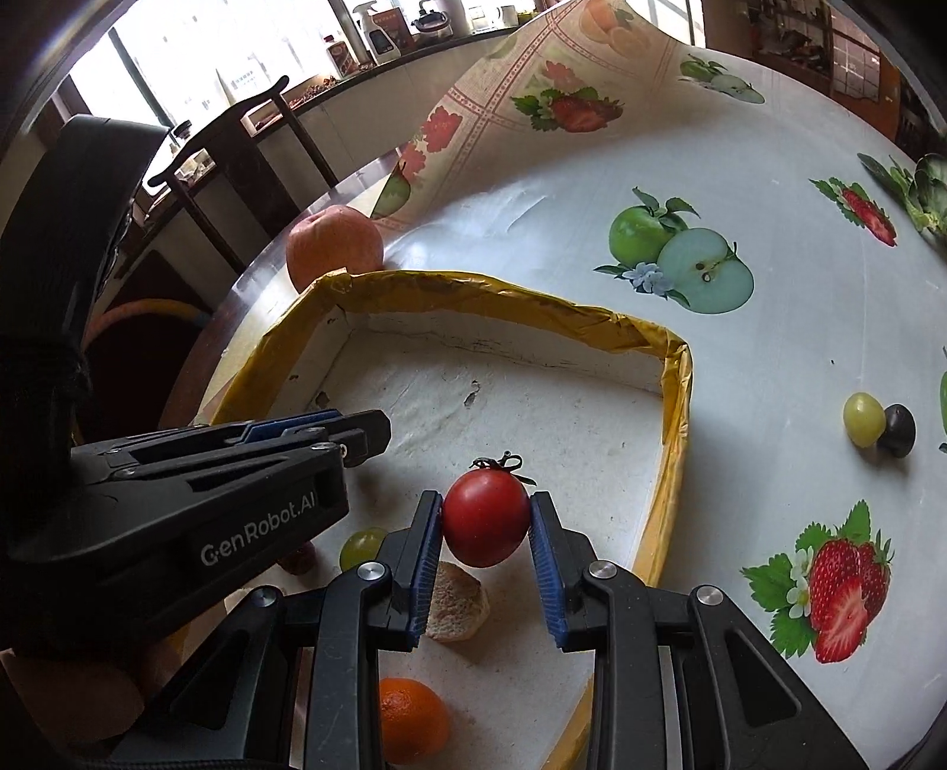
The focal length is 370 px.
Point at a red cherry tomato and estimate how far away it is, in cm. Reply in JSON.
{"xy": [485, 514], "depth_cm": 10.8}
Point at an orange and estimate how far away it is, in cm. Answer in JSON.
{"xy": [415, 706], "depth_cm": 9.1}
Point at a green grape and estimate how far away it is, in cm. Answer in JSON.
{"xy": [363, 546], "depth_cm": 12.8}
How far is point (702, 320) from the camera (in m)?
0.158
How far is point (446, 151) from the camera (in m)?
0.244
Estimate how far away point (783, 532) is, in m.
0.106
